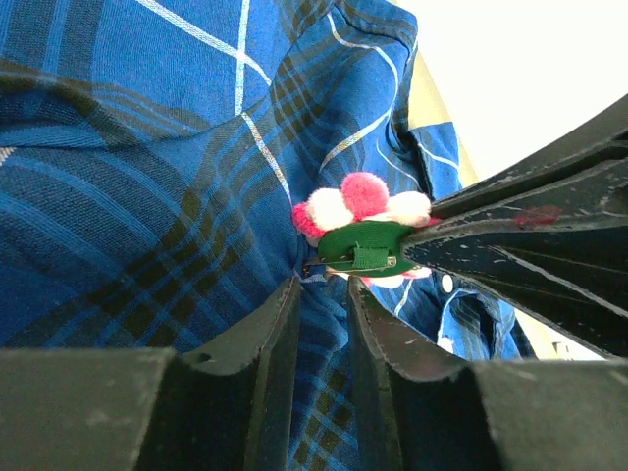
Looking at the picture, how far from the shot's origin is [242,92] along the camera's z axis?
5.31 inches

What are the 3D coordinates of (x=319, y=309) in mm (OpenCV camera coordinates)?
(0, 30, 159)

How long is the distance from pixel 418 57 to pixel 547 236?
0.33m

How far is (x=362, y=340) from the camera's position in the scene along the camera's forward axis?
8.7 cm

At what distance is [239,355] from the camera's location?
0.07 metres

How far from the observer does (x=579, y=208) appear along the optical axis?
0.296ft

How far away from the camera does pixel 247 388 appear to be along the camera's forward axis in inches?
1.95

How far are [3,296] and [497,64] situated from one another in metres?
0.46

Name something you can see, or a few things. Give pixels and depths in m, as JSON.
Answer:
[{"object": "pom-pom brooch", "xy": [361, 218], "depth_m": 0.137}]

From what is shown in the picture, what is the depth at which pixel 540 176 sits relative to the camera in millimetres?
108

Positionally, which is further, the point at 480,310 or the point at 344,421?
the point at 480,310

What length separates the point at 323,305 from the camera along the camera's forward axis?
16.2cm

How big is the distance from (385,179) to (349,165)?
46 mm

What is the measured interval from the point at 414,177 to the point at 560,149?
0.492 feet

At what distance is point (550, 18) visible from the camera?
364mm

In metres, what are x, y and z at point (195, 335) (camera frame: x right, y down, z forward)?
(-0.037, 0.029, 0.114)

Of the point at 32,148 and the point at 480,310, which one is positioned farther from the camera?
the point at 480,310

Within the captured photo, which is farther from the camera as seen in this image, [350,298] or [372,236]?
[372,236]
